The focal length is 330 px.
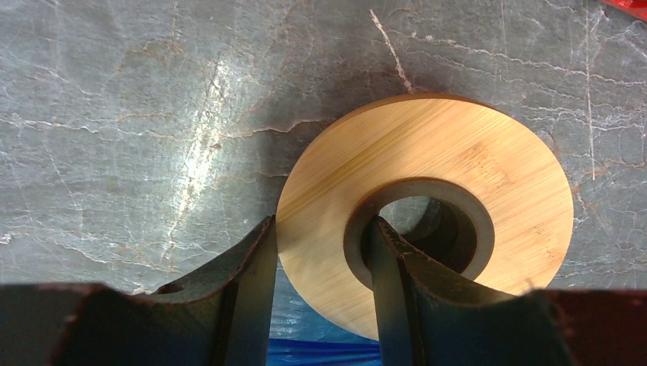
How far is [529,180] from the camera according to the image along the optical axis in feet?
0.39

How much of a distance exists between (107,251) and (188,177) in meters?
0.05

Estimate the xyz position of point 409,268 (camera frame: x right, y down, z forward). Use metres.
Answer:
(0.021, 0.023, 0.087)

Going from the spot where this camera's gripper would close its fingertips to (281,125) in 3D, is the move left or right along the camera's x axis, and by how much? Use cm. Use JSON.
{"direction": "left", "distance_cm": 1.9}

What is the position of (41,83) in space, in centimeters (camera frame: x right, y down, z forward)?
(-11.2, -3.9, 12.7)

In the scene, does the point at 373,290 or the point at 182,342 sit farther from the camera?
the point at 373,290

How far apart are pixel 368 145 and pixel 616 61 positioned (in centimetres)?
13.2

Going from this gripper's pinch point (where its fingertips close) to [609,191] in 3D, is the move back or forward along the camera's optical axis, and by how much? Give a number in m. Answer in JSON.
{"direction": "forward", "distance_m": 0.025}

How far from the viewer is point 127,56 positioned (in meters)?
0.13

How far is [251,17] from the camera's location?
128mm

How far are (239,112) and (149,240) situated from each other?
0.245 ft

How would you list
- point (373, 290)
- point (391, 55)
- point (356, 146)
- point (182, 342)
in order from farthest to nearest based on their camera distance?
point (391, 55)
point (356, 146)
point (373, 290)
point (182, 342)

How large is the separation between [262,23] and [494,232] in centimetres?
12.1

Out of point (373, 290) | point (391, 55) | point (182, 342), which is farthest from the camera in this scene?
point (391, 55)

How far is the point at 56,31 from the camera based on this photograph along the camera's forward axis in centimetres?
12.2

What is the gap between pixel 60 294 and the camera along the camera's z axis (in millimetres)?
33

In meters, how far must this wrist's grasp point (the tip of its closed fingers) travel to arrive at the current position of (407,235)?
0.04

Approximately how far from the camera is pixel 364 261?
0.09 m

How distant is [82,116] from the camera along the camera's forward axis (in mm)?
133

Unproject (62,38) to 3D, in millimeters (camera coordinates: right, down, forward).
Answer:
(-101, -55, 123)

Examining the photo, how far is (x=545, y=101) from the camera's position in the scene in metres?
0.15

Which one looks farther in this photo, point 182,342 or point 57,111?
point 57,111

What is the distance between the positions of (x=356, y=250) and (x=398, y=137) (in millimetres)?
42

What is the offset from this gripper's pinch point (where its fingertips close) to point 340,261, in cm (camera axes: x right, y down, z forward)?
(0.6, 1.2, -1.8)

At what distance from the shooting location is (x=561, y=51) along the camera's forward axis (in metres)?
0.15

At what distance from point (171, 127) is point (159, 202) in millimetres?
35

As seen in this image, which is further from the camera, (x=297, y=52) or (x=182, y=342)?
(x=297, y=52)
